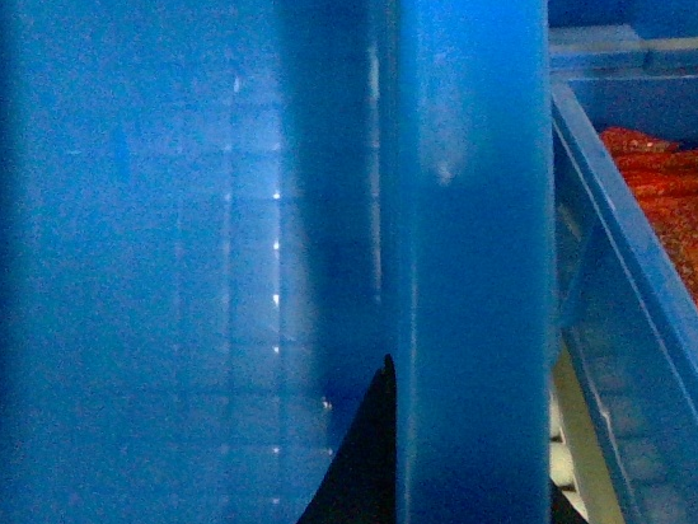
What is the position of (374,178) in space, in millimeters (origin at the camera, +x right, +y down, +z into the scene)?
(11, -37, 225)

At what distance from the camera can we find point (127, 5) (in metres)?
0.231

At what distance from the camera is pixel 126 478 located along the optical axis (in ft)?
0.691

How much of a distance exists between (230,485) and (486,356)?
181mm

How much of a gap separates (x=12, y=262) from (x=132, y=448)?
0.321 feet

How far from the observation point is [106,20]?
0.756 feet

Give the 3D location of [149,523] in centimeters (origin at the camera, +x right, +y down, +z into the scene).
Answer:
(-8.2, 10.8, 21.1)

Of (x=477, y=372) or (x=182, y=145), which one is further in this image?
(x=182, y=145)

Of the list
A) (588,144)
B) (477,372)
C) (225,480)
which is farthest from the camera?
(588,144)

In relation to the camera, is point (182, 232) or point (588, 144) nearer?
point (182, 232)

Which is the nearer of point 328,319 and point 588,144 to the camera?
point 328,319

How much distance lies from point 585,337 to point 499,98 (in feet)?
1.138

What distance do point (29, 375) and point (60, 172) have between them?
3.49 inches

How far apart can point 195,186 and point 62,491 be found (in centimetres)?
13.8

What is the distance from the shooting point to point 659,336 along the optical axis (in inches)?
10.04

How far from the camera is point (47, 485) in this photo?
0.700 feet

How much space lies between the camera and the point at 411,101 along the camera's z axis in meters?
0.062

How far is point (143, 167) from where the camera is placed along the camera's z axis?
0.734ft

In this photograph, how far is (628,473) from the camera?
33.5cm

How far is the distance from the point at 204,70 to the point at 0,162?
100 millimetres

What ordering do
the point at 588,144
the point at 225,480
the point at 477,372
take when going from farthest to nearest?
the point at 588,144 > the point at 225,480 > the point at 477,372

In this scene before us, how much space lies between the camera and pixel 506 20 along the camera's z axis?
0.062 m

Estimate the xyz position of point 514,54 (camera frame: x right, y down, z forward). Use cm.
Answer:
(2.0, -2.6, 6.2)
